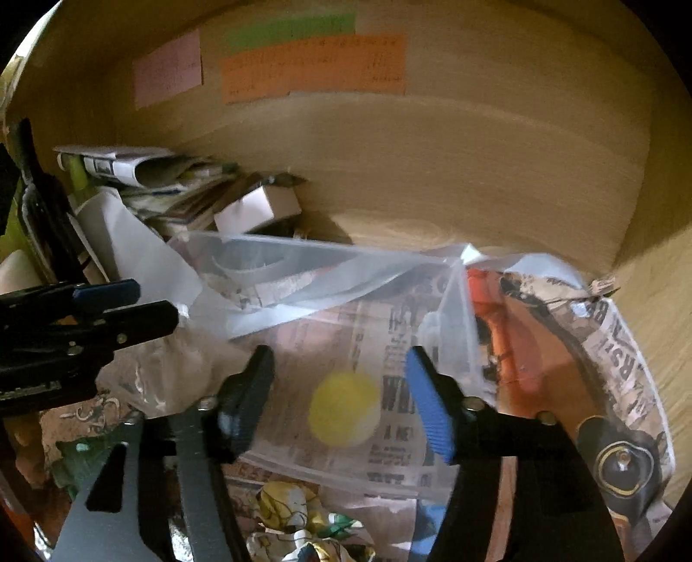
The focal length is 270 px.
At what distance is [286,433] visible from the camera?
0.164 meters

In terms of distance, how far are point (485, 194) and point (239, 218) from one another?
0.840ft

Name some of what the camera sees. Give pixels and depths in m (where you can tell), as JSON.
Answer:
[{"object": "dark bottle", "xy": [38, 208]}, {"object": "yellow felt ball", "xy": [343, 409], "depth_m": 0.179}]

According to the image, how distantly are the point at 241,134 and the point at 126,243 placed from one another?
7.10 inches

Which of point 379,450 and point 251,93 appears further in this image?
point 251,93

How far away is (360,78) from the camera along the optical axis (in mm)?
199

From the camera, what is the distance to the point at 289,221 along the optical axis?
284 millimetres

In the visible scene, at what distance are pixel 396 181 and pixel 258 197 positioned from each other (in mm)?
141

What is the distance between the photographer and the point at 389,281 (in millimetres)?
225

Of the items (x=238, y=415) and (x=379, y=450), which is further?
(x=379, y=450)

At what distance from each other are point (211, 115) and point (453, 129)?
0.911 feet

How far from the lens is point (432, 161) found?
235 millimetres

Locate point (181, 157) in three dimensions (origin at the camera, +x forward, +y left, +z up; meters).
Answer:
(0.255, 0.192, 0.156)

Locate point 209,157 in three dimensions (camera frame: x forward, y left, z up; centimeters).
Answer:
(29.0, 17.0, 16.9)

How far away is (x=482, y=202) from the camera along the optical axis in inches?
9.64

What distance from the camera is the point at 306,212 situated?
12.24 inches

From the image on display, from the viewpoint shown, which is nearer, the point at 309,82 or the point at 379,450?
the point at 379,450

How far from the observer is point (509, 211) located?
0.239m
